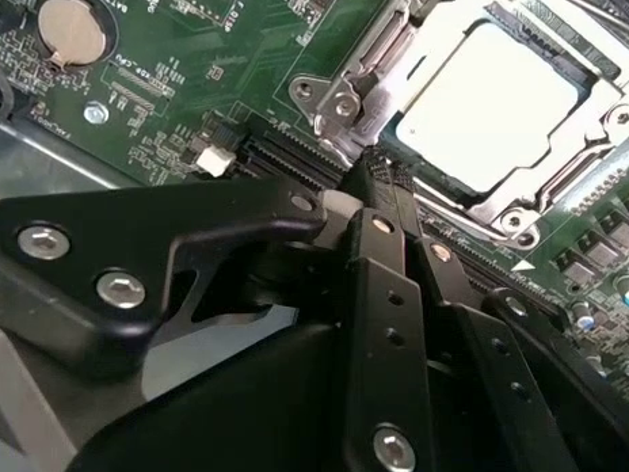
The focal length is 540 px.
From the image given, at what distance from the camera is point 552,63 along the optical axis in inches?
5.85

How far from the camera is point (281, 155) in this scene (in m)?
0.175

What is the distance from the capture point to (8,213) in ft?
0.240

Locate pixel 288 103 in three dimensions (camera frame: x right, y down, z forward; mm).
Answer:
(-8, -42, 169)

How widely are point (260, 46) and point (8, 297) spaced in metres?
0.114

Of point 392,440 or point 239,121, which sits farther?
point 239,121

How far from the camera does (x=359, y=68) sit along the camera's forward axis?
0.506 feet

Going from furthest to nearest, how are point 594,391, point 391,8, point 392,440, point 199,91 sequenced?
point 199,91
point 391,8
point 594,391
point 392,440

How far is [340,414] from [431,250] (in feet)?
0.217

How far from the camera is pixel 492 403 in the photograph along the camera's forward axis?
7.8cm

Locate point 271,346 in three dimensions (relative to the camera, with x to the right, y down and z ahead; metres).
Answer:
(-0.006, 0.016, 0.081)

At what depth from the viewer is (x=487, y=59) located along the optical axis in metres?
0.146

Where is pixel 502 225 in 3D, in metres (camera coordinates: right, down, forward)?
(0.064, -0.003, 0.180)

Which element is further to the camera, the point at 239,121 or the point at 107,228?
the point at 239,121

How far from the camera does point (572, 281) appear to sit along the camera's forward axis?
189 millimetres

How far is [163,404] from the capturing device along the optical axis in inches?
2.55

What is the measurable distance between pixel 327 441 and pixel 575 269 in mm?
150

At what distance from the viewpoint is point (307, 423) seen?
0.070 metres

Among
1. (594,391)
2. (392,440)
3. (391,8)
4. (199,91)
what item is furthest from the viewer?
(199,91)

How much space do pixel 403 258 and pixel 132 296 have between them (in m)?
0.059

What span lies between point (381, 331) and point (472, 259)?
0.395ft
